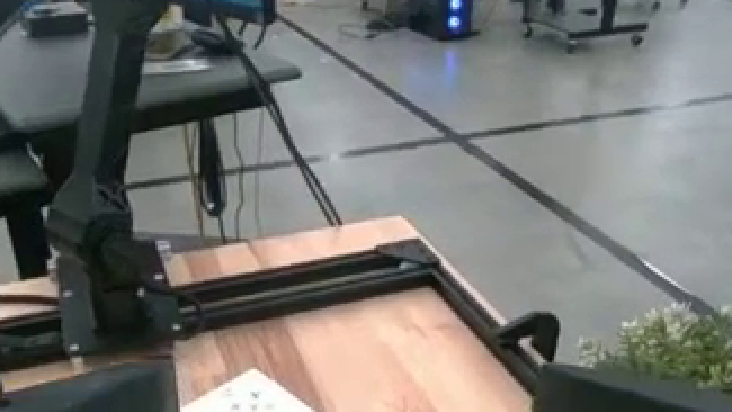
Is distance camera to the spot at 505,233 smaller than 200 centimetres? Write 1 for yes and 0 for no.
0
